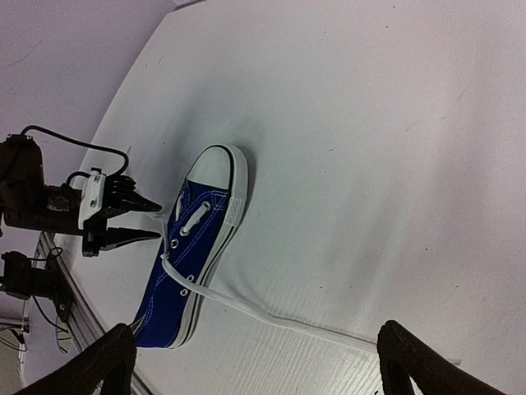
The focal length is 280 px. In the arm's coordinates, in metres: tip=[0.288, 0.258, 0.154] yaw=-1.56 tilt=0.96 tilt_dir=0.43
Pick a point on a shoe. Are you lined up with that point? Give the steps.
Shoe: pixel (207, 213)
Where the gripper would land if lowered straight down: (353, 316)
Gap right in the image ≈ -0.127 m
Gap up in the image ≈ 0.104 m
Image right, in the arm's axes = (cos(yaw), sin(yaw)) = (cos(-1.56), sin(-1.56)) = (0.011, -1.000)
Image up, in the arm's axes = (-sin(yaw), cos(yaw)) = (1.000, 0.011)
Move = gap right × image right + gap up × image up = -0.127 × (0.011, -1.000) + 0.104 × (1.000, 0.011) = (0.103, 0.128) m
Goal = tip + move = (0.288, 0.258) + (0.103, 0.128) = (0.391, 0.386) m
Distance to move = √(0.103² + 0.128²) = 0.164 m
Lined up (within 0.02 m)? 0.164 ≥ 0.02, so no
